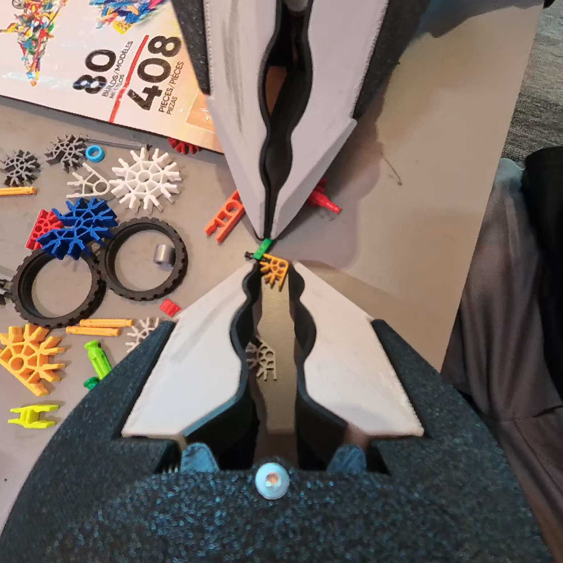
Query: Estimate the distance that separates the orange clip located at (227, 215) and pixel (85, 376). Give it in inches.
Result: 4.2 inches.
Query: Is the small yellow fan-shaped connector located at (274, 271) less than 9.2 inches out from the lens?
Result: Yep.
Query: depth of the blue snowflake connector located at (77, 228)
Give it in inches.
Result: 5.8 inches.
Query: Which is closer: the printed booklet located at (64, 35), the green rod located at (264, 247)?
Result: The green rod.
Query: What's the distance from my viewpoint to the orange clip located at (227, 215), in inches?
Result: 6.2 inches.
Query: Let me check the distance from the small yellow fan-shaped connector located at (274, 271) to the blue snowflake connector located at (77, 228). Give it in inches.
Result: 4.0 inches.
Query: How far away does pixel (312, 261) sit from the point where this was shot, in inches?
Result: 6.1 inches.
